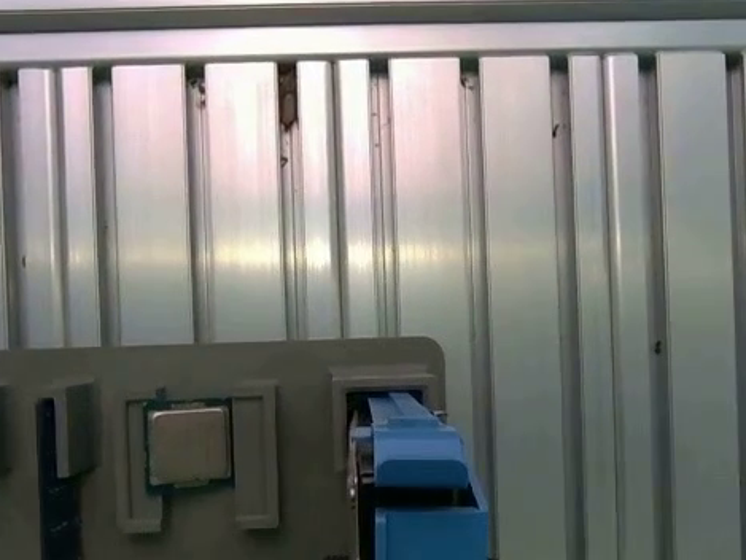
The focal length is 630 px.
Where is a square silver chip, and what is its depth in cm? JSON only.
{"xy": [188, 436], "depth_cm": 25.5}
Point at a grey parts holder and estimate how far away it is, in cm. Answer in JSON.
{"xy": [213, 532], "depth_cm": 26.4}
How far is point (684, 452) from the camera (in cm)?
28.2
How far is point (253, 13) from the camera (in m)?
0.27
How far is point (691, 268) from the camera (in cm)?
28.2
